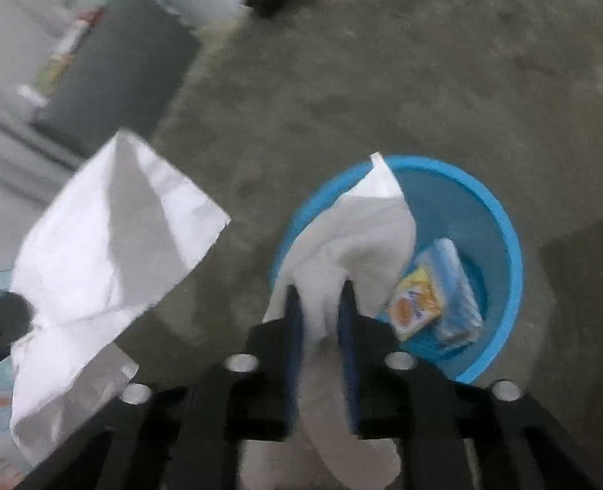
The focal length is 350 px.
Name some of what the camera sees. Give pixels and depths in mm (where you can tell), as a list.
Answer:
- dark grey cabinet (116,74): 907 mm
- crumpled white tissue (360,227)
- basin (503,233): 259 mm
- yellow packet (414,304): 417 mm

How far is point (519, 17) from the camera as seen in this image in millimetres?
518

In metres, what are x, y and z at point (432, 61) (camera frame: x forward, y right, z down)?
(0.602, 0.262, -0.364)

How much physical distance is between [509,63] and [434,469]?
0.70 m

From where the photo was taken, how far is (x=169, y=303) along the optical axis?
77.3cm

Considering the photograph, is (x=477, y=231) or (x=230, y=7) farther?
(x=230, y=7)

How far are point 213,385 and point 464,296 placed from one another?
14.66 inches

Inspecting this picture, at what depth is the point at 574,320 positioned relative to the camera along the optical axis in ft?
1.20

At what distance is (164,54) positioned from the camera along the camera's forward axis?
1018mm

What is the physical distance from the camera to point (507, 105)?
495 mm

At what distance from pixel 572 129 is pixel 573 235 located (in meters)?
0.18

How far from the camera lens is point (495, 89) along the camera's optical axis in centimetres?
51.3

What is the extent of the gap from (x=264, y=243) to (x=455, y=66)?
51.4cm

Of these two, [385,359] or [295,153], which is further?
[295,153]

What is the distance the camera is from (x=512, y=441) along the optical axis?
4.8cm

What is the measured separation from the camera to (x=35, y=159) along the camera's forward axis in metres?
0.94

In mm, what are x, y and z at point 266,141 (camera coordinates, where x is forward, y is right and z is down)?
(767, -80, -232)

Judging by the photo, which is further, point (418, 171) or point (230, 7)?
point (230, 7)
